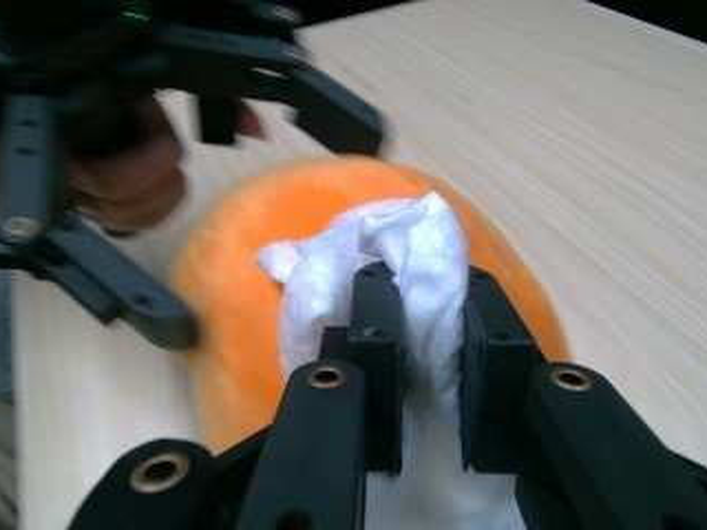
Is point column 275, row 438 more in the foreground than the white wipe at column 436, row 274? Yes
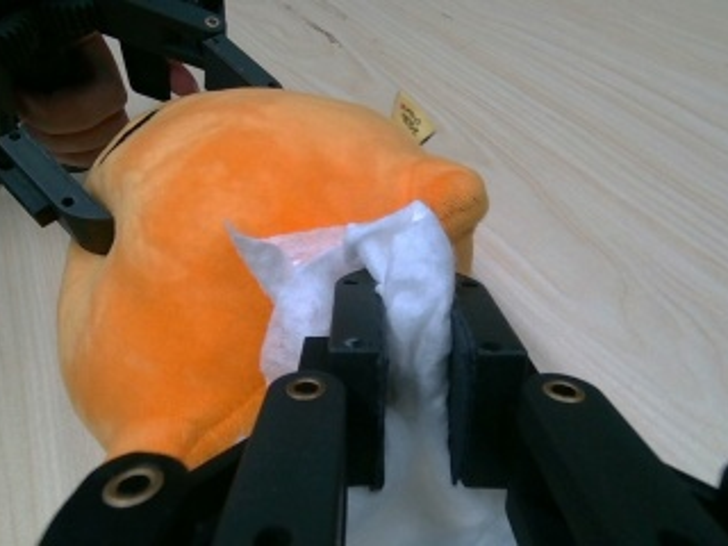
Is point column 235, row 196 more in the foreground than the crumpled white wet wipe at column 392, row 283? No
